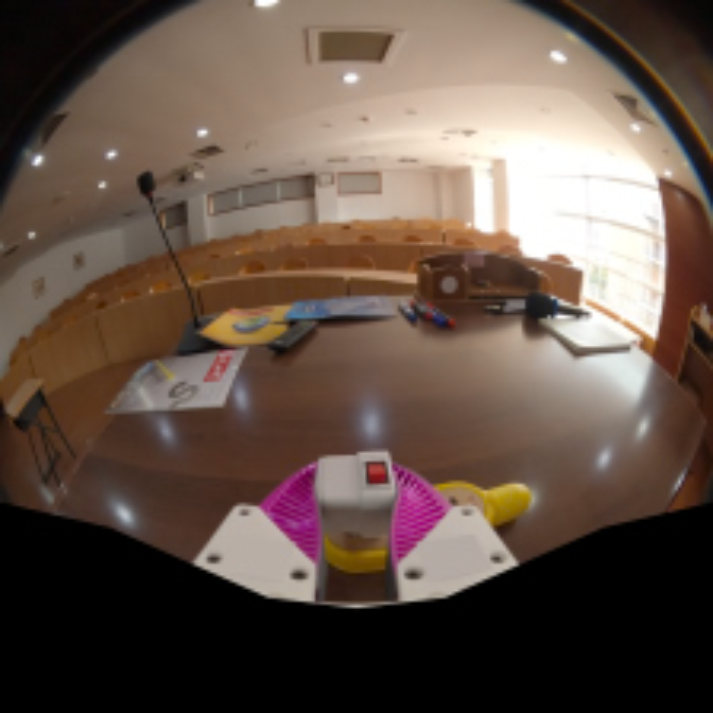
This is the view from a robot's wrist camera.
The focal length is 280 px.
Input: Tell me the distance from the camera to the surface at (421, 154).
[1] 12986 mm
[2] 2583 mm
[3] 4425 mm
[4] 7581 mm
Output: 3
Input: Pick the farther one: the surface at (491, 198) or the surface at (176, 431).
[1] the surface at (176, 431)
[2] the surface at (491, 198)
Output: 2
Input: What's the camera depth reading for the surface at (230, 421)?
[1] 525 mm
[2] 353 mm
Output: 2
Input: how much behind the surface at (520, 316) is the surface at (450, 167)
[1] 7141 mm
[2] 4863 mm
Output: 2
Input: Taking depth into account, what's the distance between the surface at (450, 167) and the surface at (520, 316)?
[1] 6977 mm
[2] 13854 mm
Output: 1
